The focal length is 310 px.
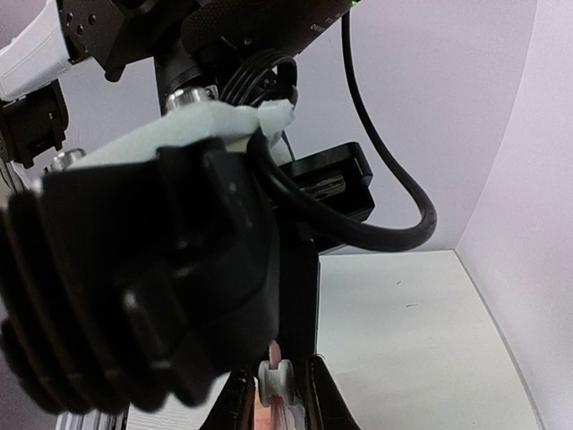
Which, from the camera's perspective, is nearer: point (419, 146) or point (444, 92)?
point (444, 92)

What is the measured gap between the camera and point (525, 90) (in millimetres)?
452

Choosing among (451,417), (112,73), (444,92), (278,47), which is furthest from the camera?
(444,92)

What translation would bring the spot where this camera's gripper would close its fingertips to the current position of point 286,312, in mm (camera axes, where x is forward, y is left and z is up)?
(6, -3, 20)

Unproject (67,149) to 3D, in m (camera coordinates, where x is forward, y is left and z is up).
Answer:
(0.508, 0.427, 0.134)

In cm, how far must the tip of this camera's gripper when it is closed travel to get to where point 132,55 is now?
15.9

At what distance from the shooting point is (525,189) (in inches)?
18.96

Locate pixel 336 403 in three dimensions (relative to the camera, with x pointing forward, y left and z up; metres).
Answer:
(0.066, -0.014, -0.046)

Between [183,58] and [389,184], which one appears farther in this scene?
[389,184]

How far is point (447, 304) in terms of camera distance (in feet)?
1.871

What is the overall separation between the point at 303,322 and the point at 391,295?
55.7 centimetres

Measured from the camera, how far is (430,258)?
0.683 metres

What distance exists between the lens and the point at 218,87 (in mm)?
125

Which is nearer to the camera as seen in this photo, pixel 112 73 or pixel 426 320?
pixel 112 73

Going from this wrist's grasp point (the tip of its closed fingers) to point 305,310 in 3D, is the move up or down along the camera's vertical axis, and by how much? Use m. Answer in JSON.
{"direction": "up", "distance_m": 0.020}

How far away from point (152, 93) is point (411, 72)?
0.448m

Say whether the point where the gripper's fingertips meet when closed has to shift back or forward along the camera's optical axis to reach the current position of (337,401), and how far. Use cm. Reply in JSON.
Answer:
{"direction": "back", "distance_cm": 2.7}

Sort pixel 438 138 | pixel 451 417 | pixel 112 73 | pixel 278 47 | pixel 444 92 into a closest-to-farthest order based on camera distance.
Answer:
1. pixel 278 47
2. pixel 112 73
3. pixel 451 417
4. pixel 444 92
5. pixel 438 138

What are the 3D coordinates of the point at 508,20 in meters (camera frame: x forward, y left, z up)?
(0.389, -0.432, 0.371)

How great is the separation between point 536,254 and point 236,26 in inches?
24.87

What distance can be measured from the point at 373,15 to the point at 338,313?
0.529 m

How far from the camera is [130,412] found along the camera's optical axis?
37.4 centimetres

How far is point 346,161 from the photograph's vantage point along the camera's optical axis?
104mm

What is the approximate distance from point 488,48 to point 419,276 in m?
0.501

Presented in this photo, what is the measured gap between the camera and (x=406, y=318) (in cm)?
54.6

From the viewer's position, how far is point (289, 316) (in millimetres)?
100

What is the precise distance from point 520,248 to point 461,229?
0.658ft
